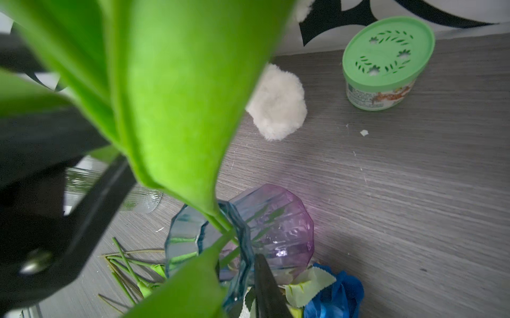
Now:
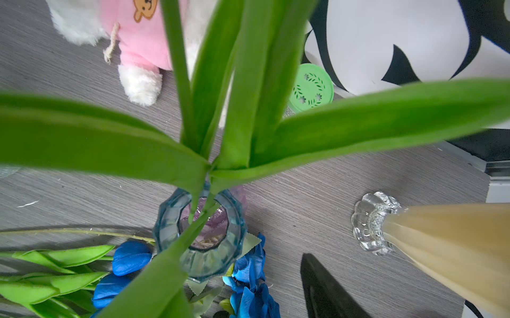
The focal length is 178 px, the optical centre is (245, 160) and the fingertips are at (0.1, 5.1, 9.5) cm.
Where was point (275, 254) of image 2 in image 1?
[388, 316]
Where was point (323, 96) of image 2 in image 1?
[413, 50]
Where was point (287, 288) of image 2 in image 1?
out of view
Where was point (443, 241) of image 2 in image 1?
out of view
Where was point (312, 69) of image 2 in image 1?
[383, 26]
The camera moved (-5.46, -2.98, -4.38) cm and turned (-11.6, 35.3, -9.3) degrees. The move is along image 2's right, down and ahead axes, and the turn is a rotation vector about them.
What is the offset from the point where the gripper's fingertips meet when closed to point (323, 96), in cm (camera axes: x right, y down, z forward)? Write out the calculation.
In image 1: (413, 50)
Lens distortion: small
Corrected for the turn = (413, 50) rotated by (11.6, -35.3, 9.3) degrees = (292, 55)
Disparity in y = 55 − 96 = -41 px
Pixels from centre = 55 − 160 = -105 px
Depth = (focal length × move down − pixels from centre × move ahead) / disparity = (178 × (-2.98) − (-105) × (-4.38)) / (-41) = (-530.44 − 459.9) / (-41) = -990.34 / (-41) = 24.2 cm
Right of the camera ≈ 10.6 cm
Down from the camera ≈ -8.1 cm
From the fingertips = (right, down, depth) − fingertips = (10.6, -8.1, 24.2) − (0.1, 5.1, 9.5) = (10.5, -13.2, 14.7) cm
Between the fingers? no
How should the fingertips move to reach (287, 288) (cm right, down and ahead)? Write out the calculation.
In image 1: out of view, so can't triangulate
Estimated depth ≈ 26.3 cm
Right of the camera ≈ 6.2 cm
Down from the camera ≈ 17.8 cm
From the fingertips = (right, down, depth) − fingertips = (6.2, 17.8, 26.3) − (0.1, 5.1, 9.5) = (6.1, 12.7, 16.8) cm
Between the fingers? no
